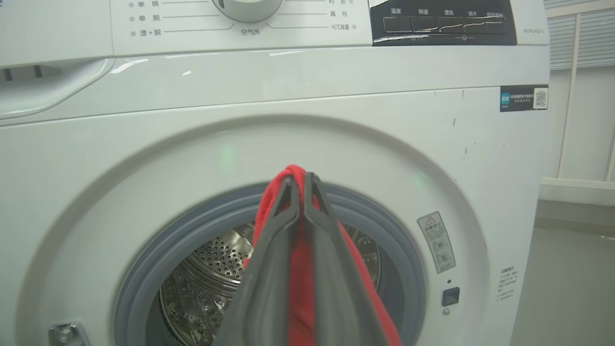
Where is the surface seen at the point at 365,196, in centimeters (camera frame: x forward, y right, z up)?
(24.1, 6.1, -3.1)

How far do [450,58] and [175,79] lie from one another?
23.6 centimetres

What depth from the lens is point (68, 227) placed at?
190 millimetres

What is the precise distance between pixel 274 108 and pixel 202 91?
56mm

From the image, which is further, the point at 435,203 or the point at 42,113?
the point at 435,203

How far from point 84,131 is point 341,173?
0.21 meters

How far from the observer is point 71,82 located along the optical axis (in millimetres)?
165

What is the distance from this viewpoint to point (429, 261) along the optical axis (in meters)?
0.28

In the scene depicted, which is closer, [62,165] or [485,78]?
[62,165]

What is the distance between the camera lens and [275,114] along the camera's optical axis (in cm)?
19.3

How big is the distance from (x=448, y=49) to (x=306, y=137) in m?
0.15

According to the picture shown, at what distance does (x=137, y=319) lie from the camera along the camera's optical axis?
0.22 metres

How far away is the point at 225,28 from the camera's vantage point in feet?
0.58

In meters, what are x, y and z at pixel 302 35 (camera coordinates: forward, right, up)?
(0.189, -0.002, 0.105)

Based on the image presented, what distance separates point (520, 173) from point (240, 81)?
302 mm

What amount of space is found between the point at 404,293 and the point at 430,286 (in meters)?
0.04

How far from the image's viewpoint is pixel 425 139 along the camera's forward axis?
0.22 m

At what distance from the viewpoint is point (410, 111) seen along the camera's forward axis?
213 millimetres

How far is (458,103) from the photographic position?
221 mm

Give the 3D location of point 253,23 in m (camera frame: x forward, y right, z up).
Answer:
(0.181, -0.040, 0.110)
